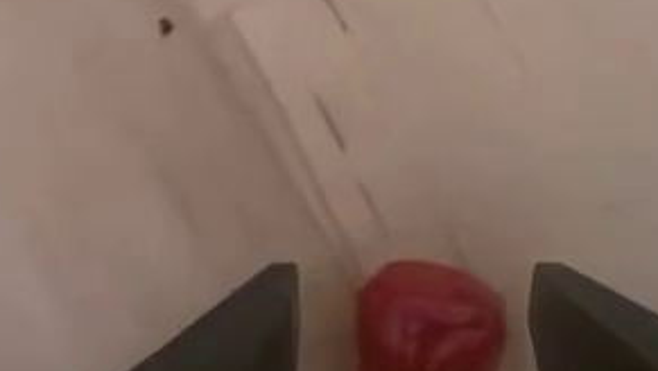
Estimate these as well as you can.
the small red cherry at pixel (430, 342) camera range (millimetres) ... 104
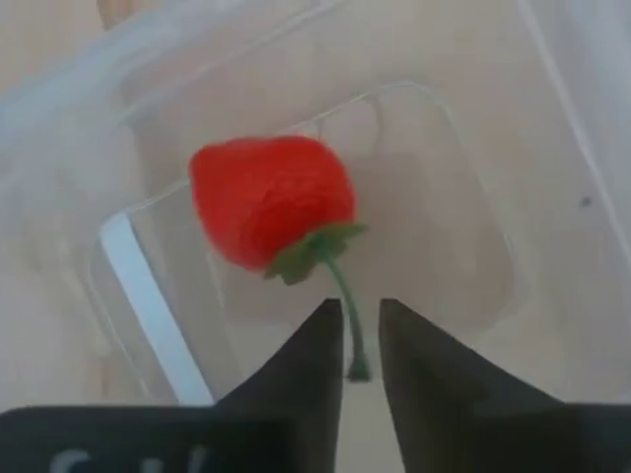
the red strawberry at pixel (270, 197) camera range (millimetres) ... 103
